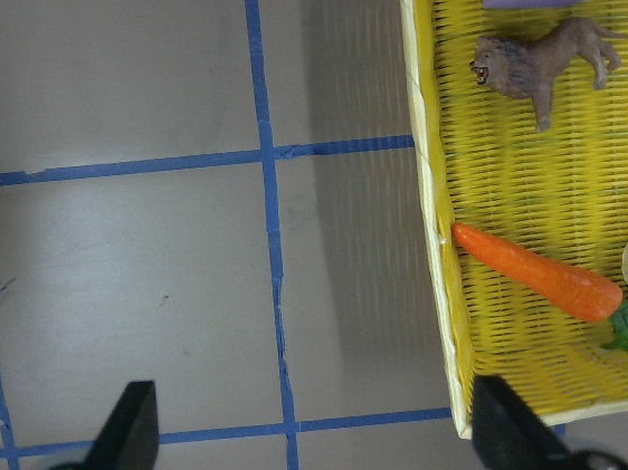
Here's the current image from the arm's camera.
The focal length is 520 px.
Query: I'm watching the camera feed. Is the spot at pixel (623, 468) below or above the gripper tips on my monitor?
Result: Below.
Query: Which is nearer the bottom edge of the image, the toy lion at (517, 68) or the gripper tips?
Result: The gripper tips.
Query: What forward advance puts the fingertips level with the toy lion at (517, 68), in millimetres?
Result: Approximately 213 millimetres.
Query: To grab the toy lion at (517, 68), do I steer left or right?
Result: Right.
